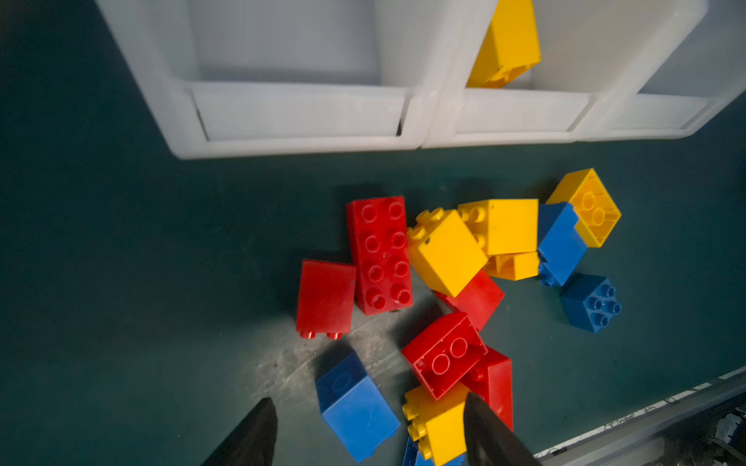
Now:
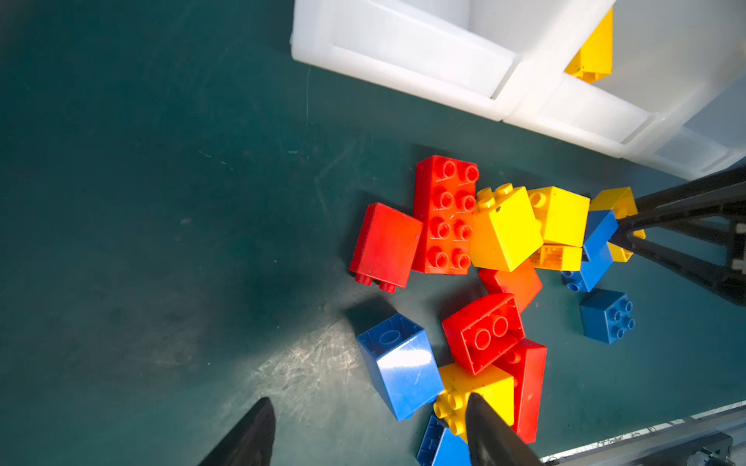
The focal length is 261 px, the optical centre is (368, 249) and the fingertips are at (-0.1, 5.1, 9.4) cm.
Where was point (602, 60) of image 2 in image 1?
[526, 51]
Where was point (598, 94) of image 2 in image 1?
[517, 95]
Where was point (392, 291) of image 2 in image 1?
[339, 337]
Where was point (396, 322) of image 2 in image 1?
[348, 366]
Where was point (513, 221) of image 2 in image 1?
[447, 247]
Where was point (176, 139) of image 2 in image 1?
[102, 251]
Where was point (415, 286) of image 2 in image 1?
[370, 320]
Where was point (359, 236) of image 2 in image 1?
[298, 292]
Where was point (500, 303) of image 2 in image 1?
[454, 326]
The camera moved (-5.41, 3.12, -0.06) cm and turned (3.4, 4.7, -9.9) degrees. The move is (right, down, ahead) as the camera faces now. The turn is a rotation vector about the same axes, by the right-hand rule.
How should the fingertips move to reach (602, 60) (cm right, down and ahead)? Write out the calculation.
Same point in image 1: (526, 51)
Lens distortion: small
Corrected for the turn = (526, 51) rotated by (-3.4, -4.7, 9.9) degrees = (520, 108)
Disparity in x = 520 − 602 = -82 px
Pixels from centre = 520 − 368 = 152 px
Depth = (focal length × move right − pixels from centre × move ahead) / disparity = (261 × (-5.41) − 152 × (-0.06)) / (-82) = (-1412.01 − (-9.12)) / (-82) = -1402.89 / (-82) = 17.1 cm
Right of the camera ≈ 15.3 cm
Down from the camera ≈ -11.6 cm
Offset = (right, down, depth) − fingertips = (15.3, -11.6, 17.1) − (-0.1, 5.1, 9.4) = (15.4, -16.7, 7.7) cm
Would the fingertips close on that exact spot? no
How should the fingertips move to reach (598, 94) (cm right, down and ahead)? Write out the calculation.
Same point in image 1: (517, 95)
Lens distortion: small
Corrected for the turn = (517, 95) rotated by (-3.4, -4.7, 9.9) degrees = (507, 145)
Disparity in x = 507 − 598 = -91 px
Pixels from centre = 507 − 368 = 139 px
Depth = (focal length × move right − pixels from centre × move ahead) / disparity = (261 × (-5.41) − 139 × (-0.06)) / (-91) = (-1412.01 − (-8.34)) / (-91) = -1403.67 / (-91) = 15.4 cm
Right of the camera ≈ 13.6 cm
Down from the camera ≈ -8.6 cm
Offset = (right, down, depth) − fingertips = (13.6, -8.6, 15.4) − (-0.1, 5.1, 9.4) = (13.7, -13.7, 6.0) cm
Would the fingertips close on that exact spot? no
